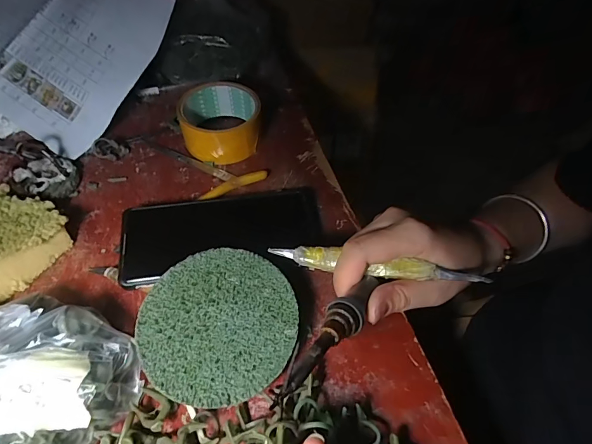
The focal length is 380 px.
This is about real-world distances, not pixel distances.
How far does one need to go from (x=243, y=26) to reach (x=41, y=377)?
0.486m

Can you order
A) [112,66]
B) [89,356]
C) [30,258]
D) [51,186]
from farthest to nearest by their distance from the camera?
[112,66] → [51,186] → [30,258] → [89,356]

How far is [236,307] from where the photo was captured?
26.8cm

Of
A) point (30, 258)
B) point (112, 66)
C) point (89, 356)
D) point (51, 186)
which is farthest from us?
point (112, 66)

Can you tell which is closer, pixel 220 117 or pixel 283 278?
pixel 283 278

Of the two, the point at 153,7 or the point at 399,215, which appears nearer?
the point at 399,215

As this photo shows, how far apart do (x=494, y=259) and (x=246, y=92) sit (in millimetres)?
302

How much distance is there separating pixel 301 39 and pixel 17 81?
0.451 metres

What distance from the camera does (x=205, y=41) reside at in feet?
1.513

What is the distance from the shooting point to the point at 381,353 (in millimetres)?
277

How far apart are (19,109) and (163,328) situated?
334 mm

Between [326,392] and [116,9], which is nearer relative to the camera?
[326,392]

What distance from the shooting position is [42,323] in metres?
0.236

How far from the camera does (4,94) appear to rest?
1.397 feet

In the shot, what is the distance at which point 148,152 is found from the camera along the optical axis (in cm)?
42.1

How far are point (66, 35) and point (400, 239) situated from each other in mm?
443

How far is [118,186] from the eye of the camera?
0.387 m

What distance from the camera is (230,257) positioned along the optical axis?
288mm

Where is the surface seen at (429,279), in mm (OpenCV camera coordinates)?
(91, 39, 258)

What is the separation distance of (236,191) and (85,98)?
207 mm

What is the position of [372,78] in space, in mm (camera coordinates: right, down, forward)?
(157, -295, 776)

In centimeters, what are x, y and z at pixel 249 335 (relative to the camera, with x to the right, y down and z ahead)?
(-3.2, 7.8, 25.7)

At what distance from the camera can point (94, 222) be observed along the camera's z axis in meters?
0.356
